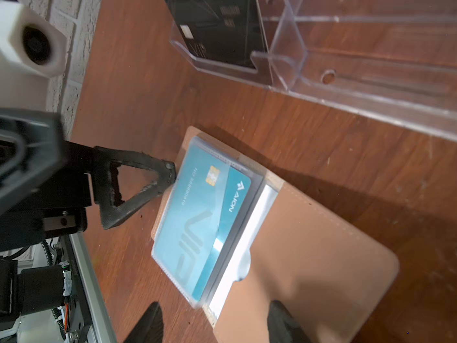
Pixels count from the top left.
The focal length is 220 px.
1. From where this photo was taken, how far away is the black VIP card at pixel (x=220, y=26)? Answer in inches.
5.2 inches
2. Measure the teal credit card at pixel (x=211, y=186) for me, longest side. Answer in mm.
92 millimeters
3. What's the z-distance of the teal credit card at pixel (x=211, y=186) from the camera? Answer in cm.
14.2 centimeters
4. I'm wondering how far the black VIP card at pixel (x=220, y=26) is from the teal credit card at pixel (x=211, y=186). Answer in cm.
9.2 centimeters
